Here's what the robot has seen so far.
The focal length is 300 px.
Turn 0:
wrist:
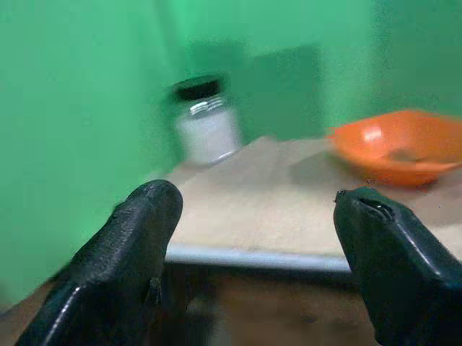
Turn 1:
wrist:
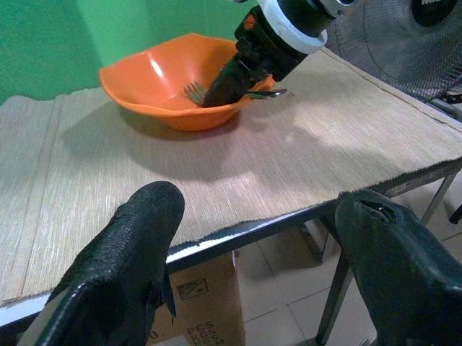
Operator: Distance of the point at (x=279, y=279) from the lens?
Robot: About 858 mm from the camera.
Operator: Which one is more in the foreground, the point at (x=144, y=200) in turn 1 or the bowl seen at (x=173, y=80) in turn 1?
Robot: the point at (x=144, y=200) in turn 1
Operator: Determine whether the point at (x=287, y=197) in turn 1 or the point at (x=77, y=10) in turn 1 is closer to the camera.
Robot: Pretty sure it's the point at (x=287, y=197) in turn 1.
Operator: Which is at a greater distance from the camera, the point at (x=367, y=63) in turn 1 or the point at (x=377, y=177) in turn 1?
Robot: The point at (x=367, y=63) in turn 1 is further away.
